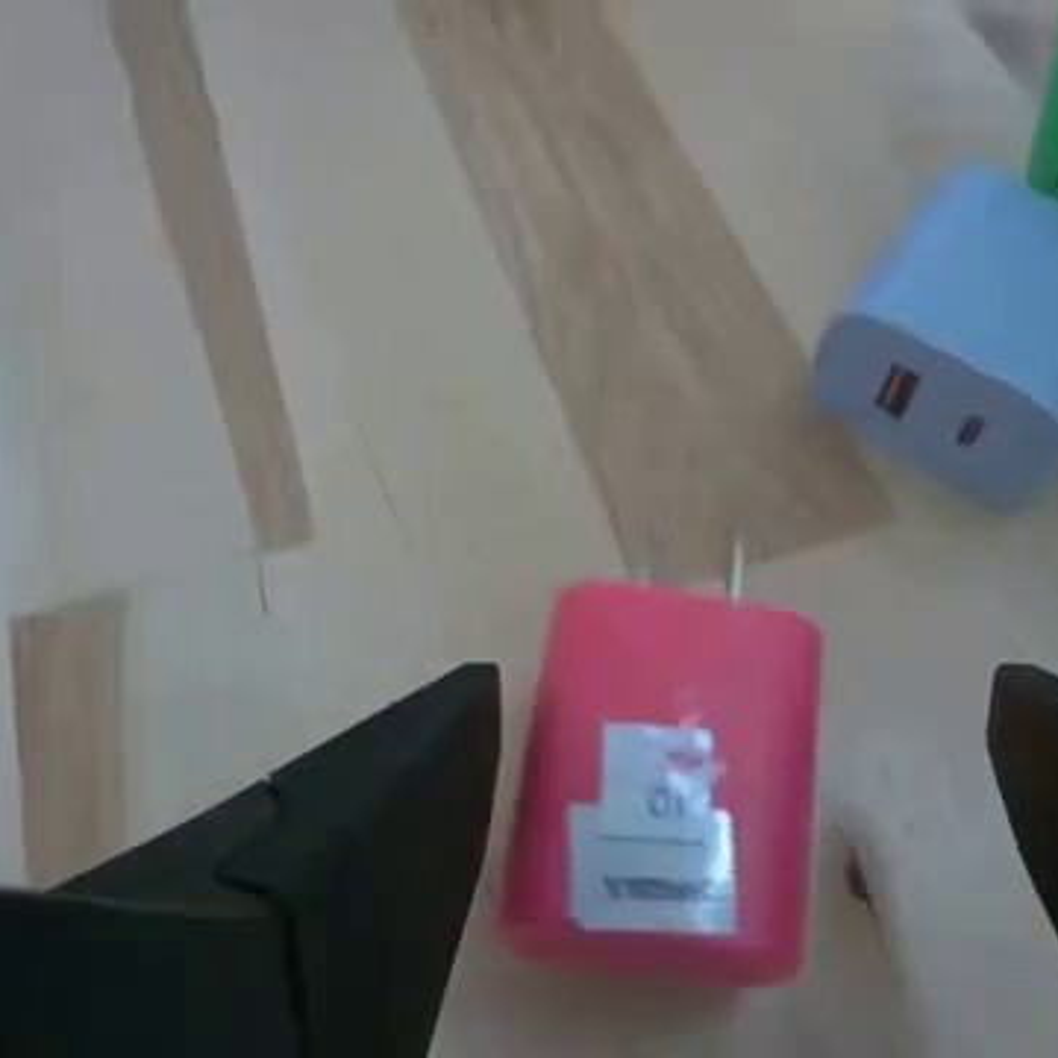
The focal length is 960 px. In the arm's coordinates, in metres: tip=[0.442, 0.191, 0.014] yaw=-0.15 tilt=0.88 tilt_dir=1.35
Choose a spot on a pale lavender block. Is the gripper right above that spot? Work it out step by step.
Pale lavender block: at (980, 327)
Going straight down, the gripper lands at: (751, 697)
Offset right in the image ≈ 0.039 m
Offset up in the image ≈ 0.064 m
Image right, in the arm's axes = (cos(yaw), sin(yaw)) = (cos(-0.15), sin(-0.15)) = (0.989, -0.149)
Image up, in the arm's axes = (-sin(yaw), cos(yaw)) = (0.149, 0.989)
Move = offset right × image right + offset up × image up = 0.039 × (0.989, -0.149) + 0.064 × (0.149, 0.989) = (0.048, 0.057) m
New position = tip + move = (0.442, 0.191) + (0.048, 0.057) = (0.490, 0.248) m
Length of the move = √(0.048² + 0.057²) = 0.075 m
Lined up (within 0.02 m)? 0.075 ≥ 0.02, so no
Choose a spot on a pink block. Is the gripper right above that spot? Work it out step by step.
Pink block: at (662, 792)
Going straight down, the gripper lands at: (751, 697)
Offset right in the image ≈ -0.010 m
Offset up in the image ≈ -0.012 m
Image right, in the arm's axes = (cos(yaw), sin(yaw)) = (cos(-0.15), sin(-0.15)) = (0.989, -0.149)
Image up, in the arm's axes = (-sin(yaw), cos(yaw)) = (0.149, 0.989)
Move = offset right × image right + offset up × image up = -0.010 × (0.989, -0.149) + (-0.012) × (0.149, 0.989) = (-0.012, -0.010) m
New position = tip + move = (0.442, 0.191) + (-0.012, -0.010) = (0.430, 0.181) m
Length of the move = √((-0.012)² + (-0.010)²) = 0.016 m
Lined up (within 0.02 m)? 0.016 < 0.02, so yes
